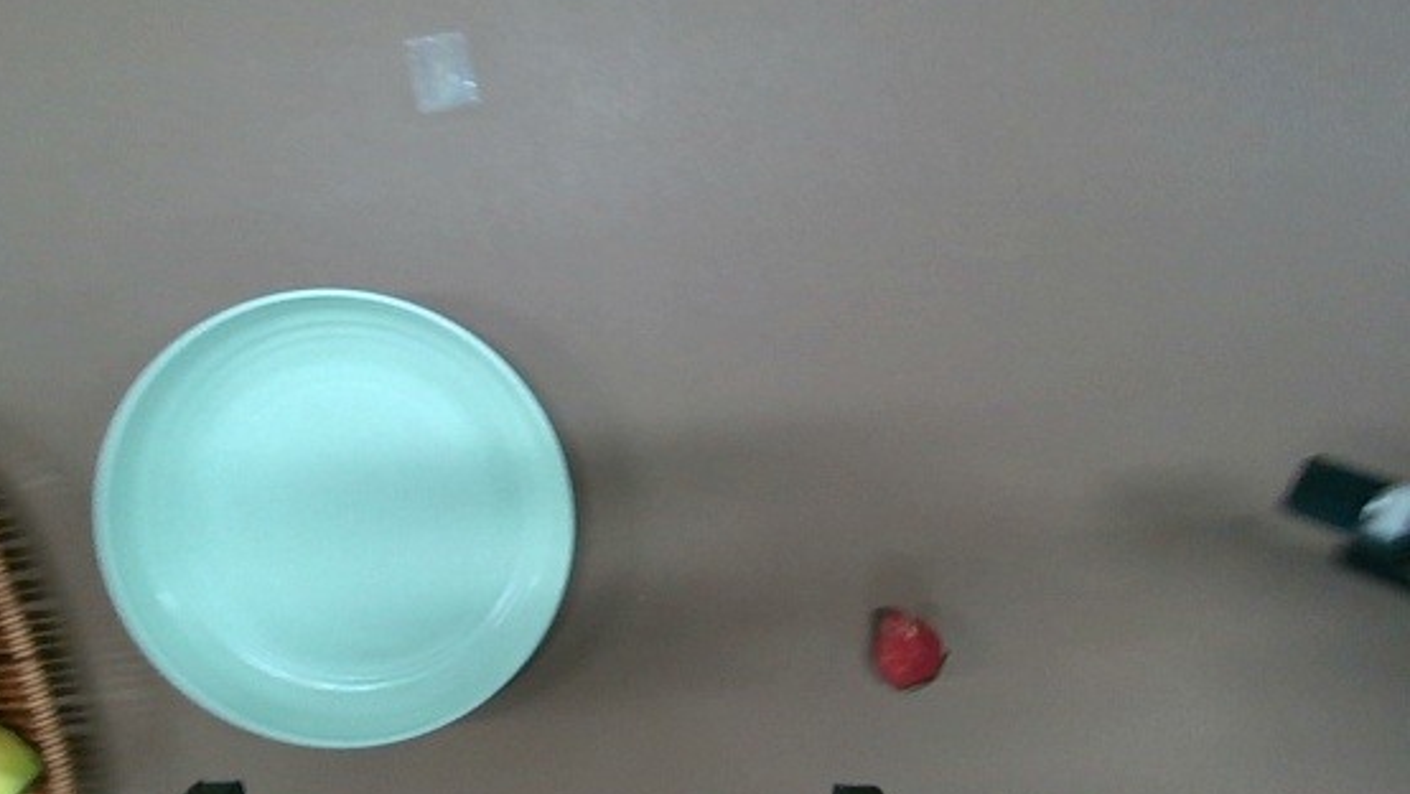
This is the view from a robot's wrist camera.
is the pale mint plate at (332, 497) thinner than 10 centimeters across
no

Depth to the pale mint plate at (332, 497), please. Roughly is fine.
43 centimeters

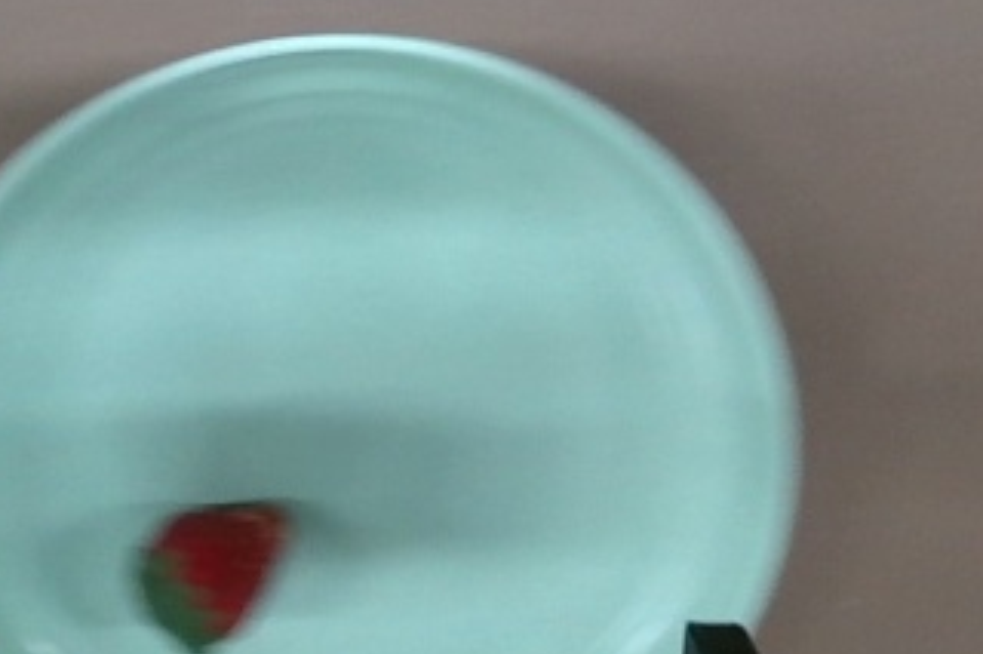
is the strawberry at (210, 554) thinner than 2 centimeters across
no

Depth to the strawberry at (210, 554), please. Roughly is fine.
26 centimeters

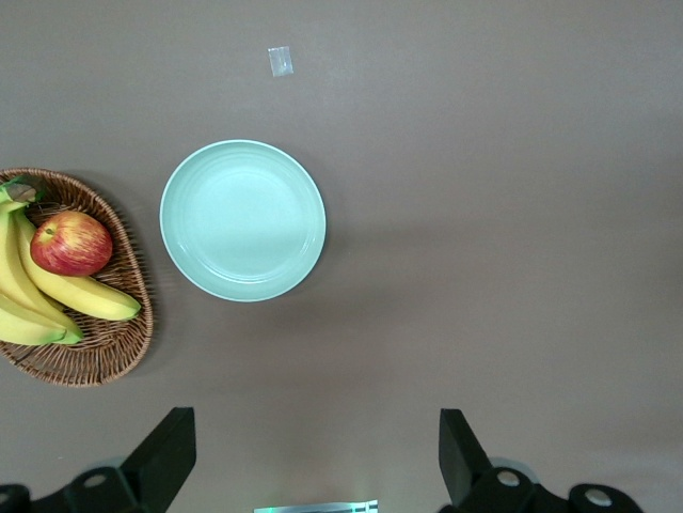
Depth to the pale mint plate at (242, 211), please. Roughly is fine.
51 centimeters

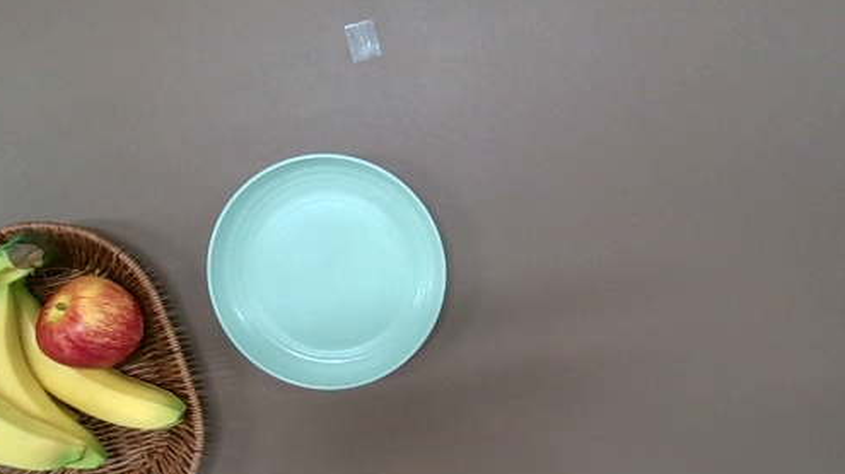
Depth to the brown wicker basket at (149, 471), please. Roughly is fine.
58 centimeters

